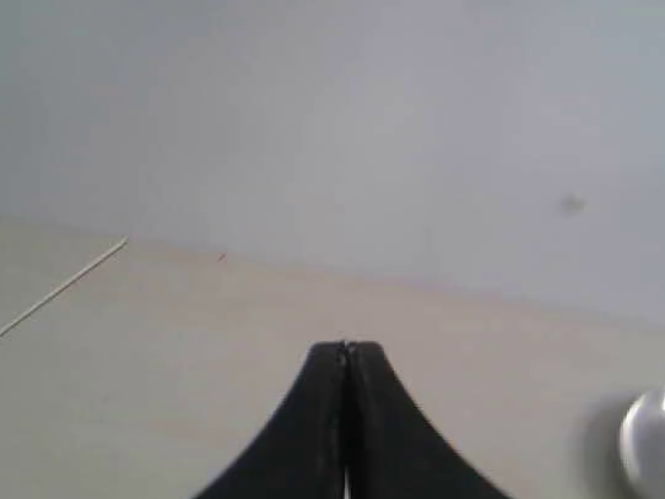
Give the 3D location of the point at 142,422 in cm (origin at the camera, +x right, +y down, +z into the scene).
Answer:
(-13.8, 12.6, 45.2)

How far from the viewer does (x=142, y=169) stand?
635 millimetres

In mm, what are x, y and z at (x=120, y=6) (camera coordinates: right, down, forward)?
(-193, -222, 552)

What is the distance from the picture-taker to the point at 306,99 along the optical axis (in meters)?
0.566

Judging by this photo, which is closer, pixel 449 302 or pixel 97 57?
pixel 97 57

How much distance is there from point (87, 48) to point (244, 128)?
0.165m

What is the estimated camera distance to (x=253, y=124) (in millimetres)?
588

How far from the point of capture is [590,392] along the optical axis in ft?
1.720

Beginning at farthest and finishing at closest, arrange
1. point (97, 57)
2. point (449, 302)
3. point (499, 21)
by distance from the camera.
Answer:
point (449, 302), point (97, 57), point (499, 21)

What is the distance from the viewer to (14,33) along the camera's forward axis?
0.586 m

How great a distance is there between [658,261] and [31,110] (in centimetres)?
64.2

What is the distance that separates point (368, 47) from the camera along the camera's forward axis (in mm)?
531

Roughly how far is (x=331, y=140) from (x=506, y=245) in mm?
203

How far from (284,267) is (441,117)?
0.251m

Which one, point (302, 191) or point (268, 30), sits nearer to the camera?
point (268, 30)

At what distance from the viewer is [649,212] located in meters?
0.561

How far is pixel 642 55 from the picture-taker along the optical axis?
0.495 meters

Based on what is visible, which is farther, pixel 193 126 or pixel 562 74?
pixel 193 126

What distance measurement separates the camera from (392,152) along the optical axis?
577mm

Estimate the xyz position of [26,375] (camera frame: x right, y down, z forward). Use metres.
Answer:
(-0.238, 0.098, 0.483)

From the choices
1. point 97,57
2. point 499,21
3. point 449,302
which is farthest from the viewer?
point 449,302

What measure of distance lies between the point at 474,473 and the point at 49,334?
53.2 centimetres

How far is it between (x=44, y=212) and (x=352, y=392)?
67.5 centimetres
